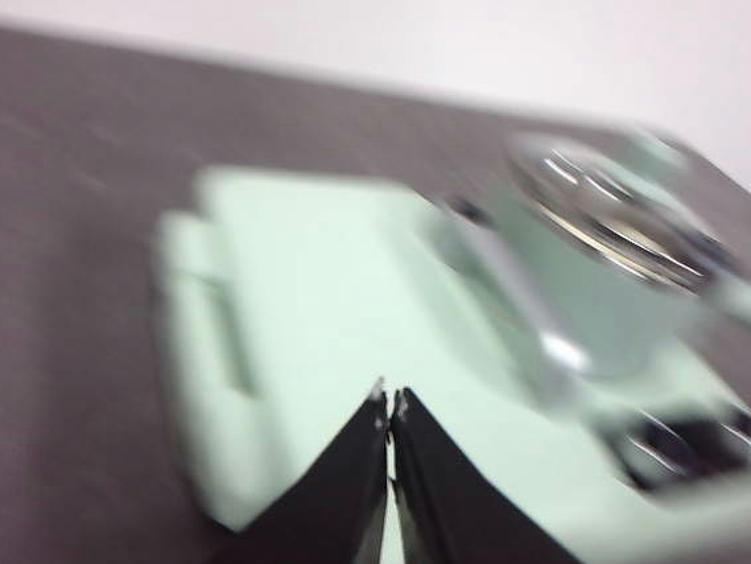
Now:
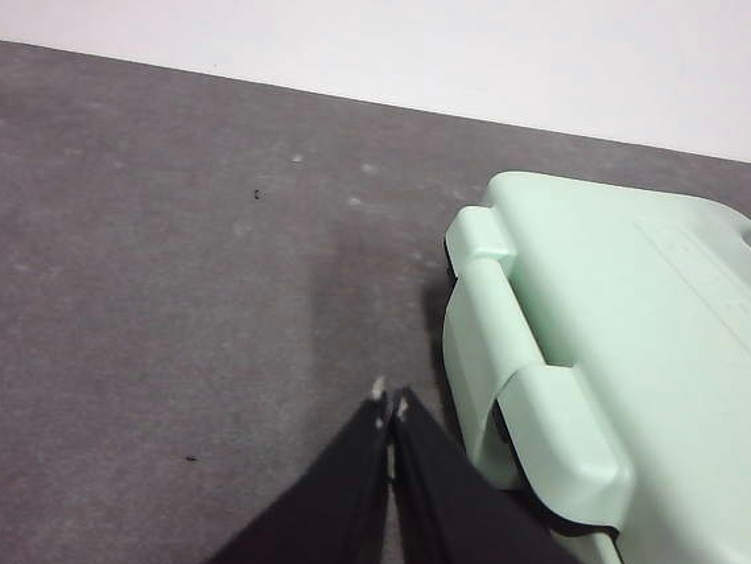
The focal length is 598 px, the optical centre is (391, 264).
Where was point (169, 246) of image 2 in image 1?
out of view
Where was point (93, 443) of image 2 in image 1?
out of view
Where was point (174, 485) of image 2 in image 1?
out of view
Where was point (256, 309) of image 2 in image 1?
out of view
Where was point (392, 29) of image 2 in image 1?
out of view
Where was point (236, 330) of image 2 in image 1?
out of view
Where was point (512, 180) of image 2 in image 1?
[227, 187]
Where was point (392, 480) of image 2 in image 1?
on the gripper
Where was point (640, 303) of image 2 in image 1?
[319, 319]
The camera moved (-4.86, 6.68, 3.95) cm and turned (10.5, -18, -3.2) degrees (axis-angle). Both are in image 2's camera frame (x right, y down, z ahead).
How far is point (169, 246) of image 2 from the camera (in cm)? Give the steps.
Same point in image 1: out of view, so can't triangulate
Estimated depth ≈ 37.1 cm
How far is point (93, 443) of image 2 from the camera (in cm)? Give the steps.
Same point in image 1: out of view, so can't triangulate
Estimated depth ≈ 24.3 cm
